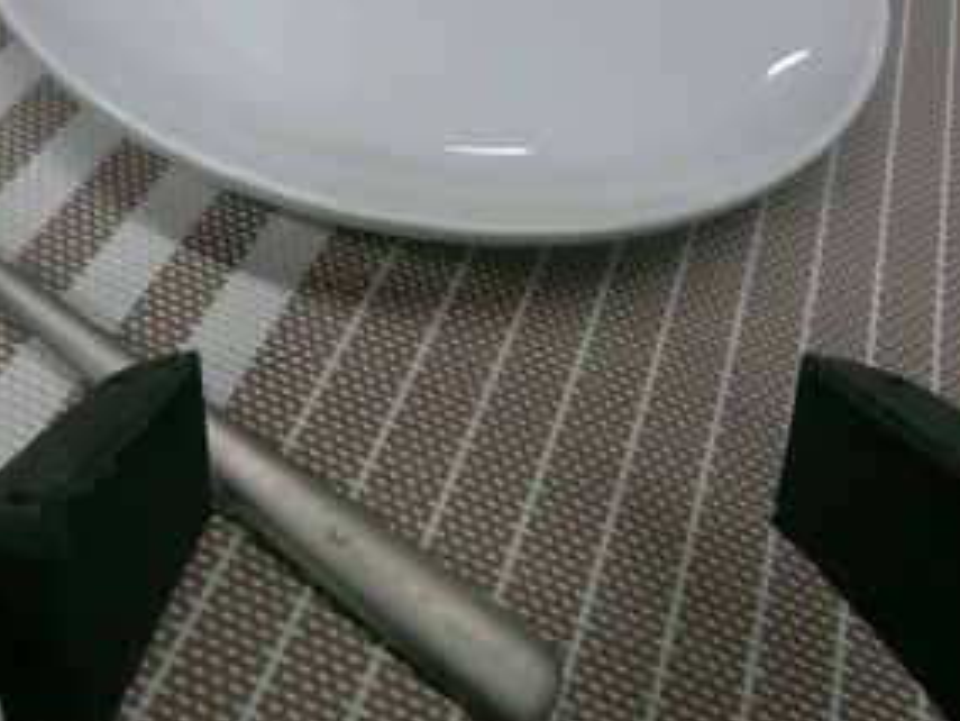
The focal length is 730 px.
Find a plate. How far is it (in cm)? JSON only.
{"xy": [453, 89], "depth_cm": 15.2}
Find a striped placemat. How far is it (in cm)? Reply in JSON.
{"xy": [537, 395], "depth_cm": 12.4}
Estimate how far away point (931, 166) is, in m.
0.166
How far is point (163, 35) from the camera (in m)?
0.146
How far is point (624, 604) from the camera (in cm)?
10.9
